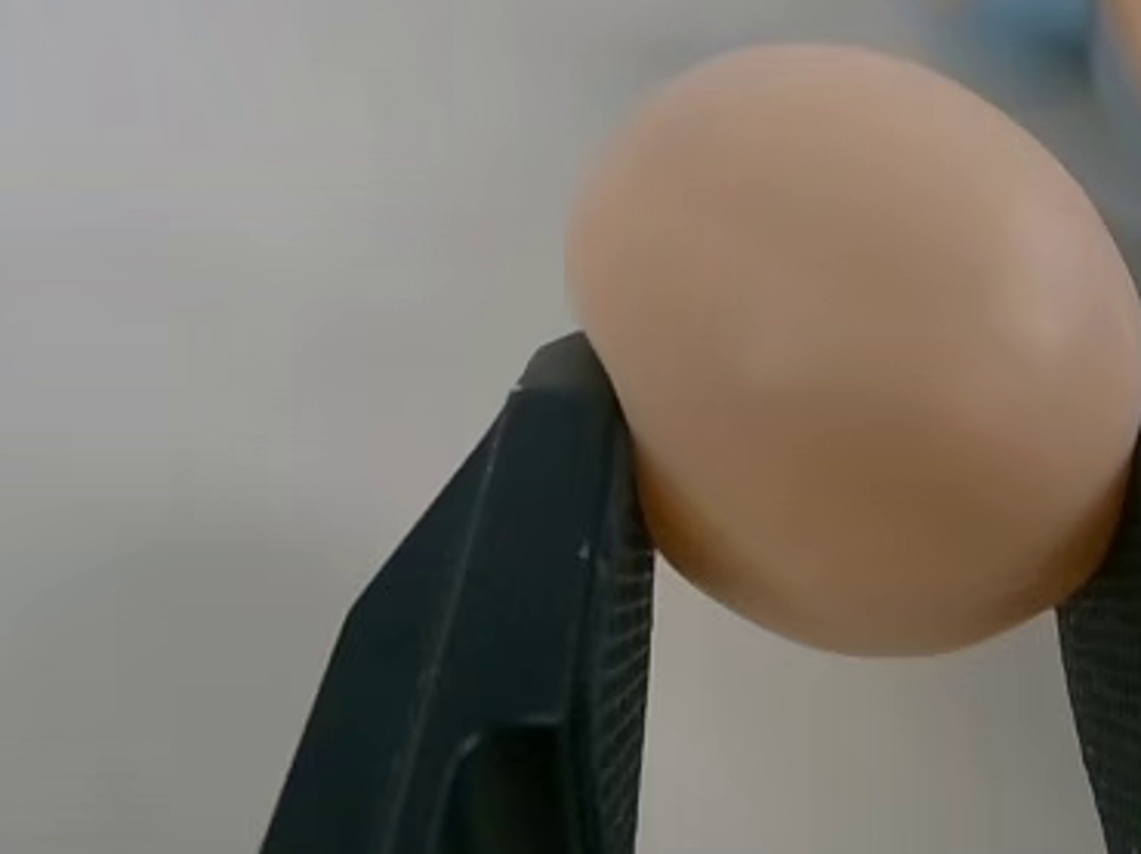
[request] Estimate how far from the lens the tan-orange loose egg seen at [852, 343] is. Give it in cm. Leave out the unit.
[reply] 7.5
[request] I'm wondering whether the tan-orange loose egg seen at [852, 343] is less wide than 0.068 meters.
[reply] yes
